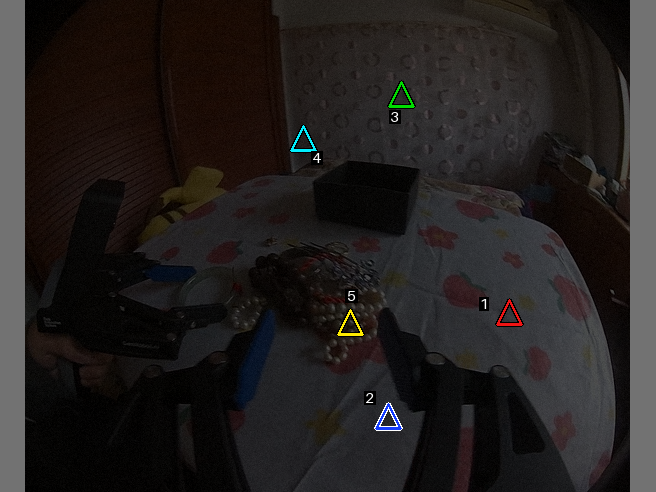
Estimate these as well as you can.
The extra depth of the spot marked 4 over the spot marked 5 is 199 cm.
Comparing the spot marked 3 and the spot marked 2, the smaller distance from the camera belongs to the spot marked 2.
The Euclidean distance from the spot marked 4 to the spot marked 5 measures 236 cm.
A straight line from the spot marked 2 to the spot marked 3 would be 215 cm long.
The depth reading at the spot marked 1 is 17 cm.
